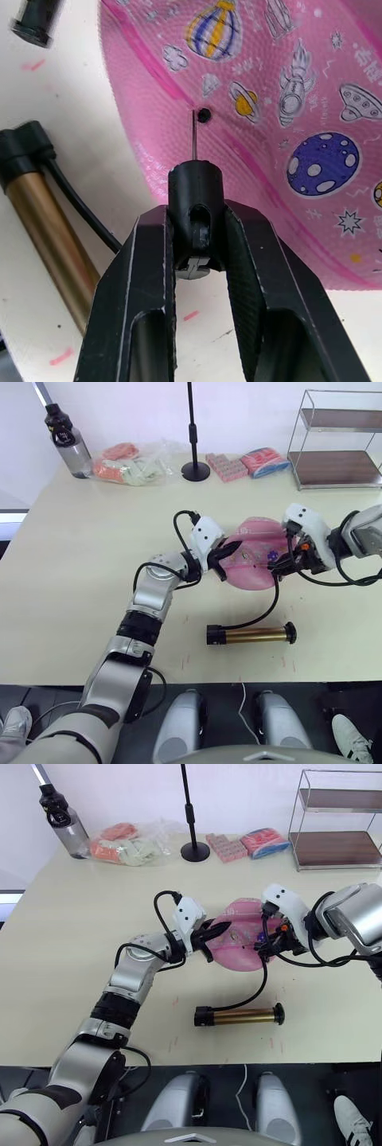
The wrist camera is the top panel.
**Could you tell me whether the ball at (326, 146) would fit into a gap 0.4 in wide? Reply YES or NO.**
NO.

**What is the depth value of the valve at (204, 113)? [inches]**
About 5.1 in.

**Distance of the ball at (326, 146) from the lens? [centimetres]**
About 11.2 cm.

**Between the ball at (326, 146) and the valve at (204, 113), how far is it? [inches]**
About 1.8 in.

